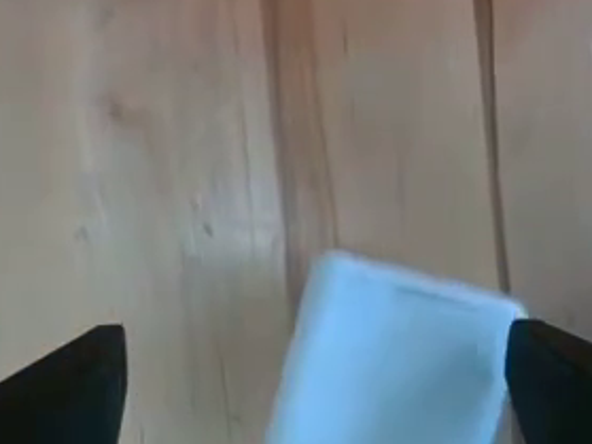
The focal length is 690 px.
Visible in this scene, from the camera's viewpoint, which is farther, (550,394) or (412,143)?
(412,143)

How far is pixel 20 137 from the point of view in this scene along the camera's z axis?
0.517ft

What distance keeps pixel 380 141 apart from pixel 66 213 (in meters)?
0.073

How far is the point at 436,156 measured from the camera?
149mm

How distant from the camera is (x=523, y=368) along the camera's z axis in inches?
4.09

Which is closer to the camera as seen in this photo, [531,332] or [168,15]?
[531,332]

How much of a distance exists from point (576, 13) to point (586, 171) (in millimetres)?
32

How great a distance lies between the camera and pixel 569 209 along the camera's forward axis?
14.9cm

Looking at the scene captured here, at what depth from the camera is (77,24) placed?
15.4cm

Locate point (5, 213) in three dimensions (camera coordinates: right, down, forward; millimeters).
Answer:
(-69, -2, 161)

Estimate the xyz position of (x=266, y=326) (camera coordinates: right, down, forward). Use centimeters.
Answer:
(-0.7, 2.3, 15.5)

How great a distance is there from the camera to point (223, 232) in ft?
0.510

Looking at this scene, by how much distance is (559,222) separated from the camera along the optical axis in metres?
0.150

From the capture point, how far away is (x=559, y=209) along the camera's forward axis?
149mm

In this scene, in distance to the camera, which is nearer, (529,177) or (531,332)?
(531,332)

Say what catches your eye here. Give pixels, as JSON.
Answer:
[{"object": "white charger", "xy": [391, 396]}]

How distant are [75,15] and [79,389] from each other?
0.100m

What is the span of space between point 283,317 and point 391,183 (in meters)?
0.038
